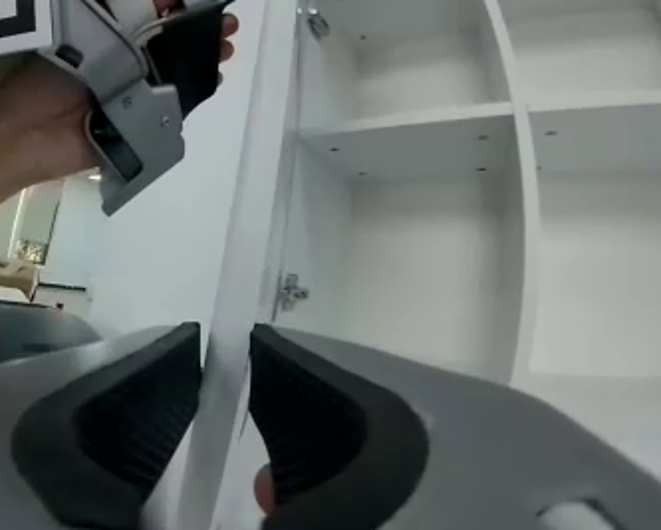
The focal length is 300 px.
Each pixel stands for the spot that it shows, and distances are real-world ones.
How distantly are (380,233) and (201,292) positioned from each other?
1.579ft

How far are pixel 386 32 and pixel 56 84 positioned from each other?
0.631 m

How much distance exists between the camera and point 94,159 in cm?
11.7

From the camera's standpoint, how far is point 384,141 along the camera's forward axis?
0.377 meters

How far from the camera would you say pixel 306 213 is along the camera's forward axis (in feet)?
1.400

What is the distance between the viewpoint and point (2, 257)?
3.206m

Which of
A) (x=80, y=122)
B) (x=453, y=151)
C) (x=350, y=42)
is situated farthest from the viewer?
(x=350, y=42)

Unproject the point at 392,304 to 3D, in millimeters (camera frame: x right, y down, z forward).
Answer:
(107, 69, 554)

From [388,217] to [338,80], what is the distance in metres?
0.267

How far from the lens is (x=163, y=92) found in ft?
0.377

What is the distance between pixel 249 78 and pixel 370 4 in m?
0.430

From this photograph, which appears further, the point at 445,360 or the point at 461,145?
the point at 445,360

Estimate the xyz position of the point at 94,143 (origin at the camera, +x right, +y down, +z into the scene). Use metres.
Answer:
(-0.114, -0.056, 0.108)

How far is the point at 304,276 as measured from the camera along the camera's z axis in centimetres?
44.1

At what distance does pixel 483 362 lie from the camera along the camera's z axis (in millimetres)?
485

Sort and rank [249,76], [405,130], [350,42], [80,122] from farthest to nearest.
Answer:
1. [249,76]
2. [350,42]
3. [405,130]
4. [80,122]

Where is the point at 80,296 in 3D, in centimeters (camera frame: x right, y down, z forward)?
(-430.5, 83.3, 420.7)

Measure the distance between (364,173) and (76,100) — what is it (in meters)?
0.470

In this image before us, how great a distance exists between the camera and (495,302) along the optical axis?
481mm

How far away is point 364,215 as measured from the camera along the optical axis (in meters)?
0.578

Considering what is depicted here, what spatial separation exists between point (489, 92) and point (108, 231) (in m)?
1.378

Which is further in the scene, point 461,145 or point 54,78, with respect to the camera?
point 461,145
